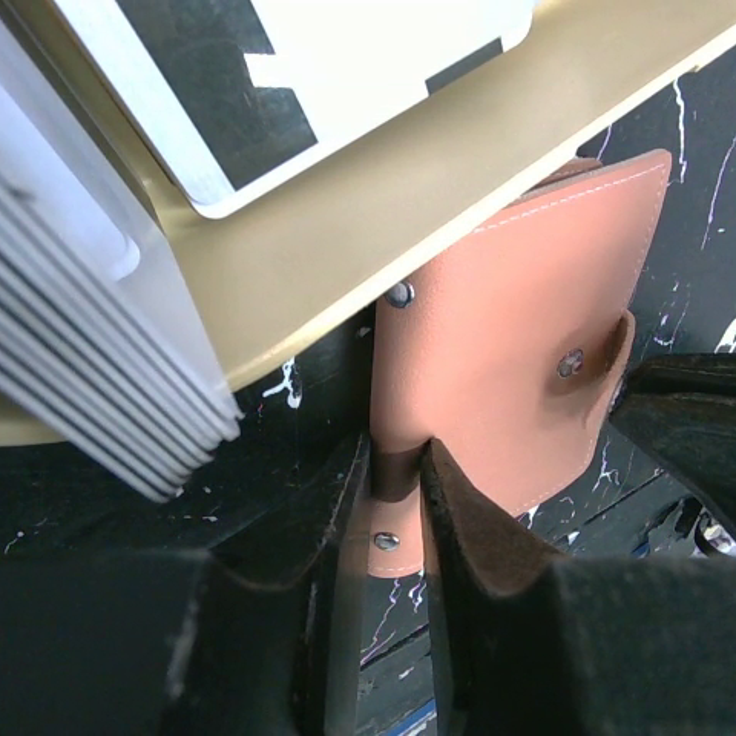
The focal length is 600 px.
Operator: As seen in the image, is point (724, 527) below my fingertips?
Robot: yes
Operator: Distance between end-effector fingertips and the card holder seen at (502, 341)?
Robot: 3.8 centimeters
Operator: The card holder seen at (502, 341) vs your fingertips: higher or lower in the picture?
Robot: higher
